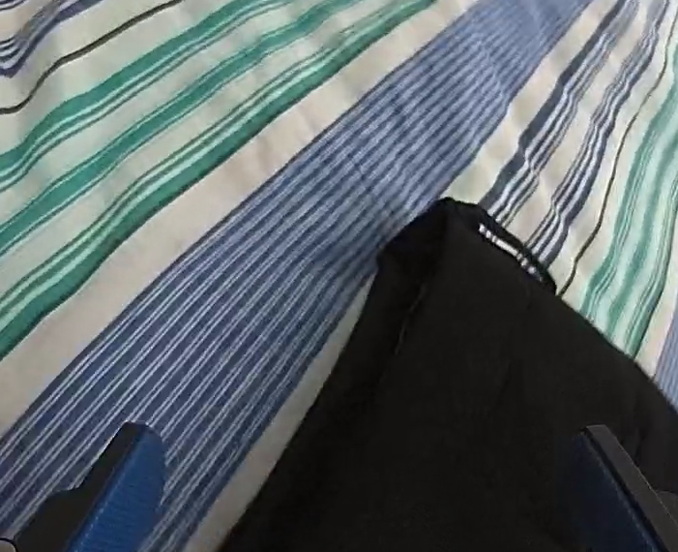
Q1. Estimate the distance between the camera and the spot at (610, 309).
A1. 27 centimetres.

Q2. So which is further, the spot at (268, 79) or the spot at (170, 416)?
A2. The spot at (268, 79).

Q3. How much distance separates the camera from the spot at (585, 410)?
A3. 18 centimetres.

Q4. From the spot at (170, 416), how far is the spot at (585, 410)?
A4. 13 centimetres.

